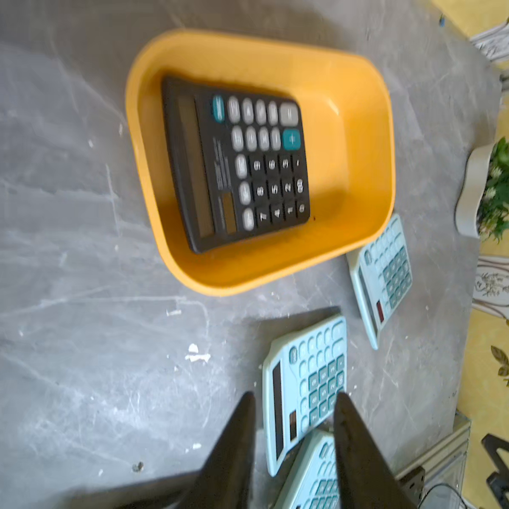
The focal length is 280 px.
Work out how much the end effector should move sideways and vertically to point at the light-blue calculator located at (309, 490).
Go 0.024 m right and 0.320 m down.
Should you shift left or right to be lined up with the pale blue calculator located at (304, 364)?
Confirmed: right.
Is the separation between the orange storage box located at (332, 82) and the tool tip below 0.4 m?
yes
Does the end effector need a leftward or rightward shift to align with the black calculator located at (236, 147)?
Going by the photo, left.
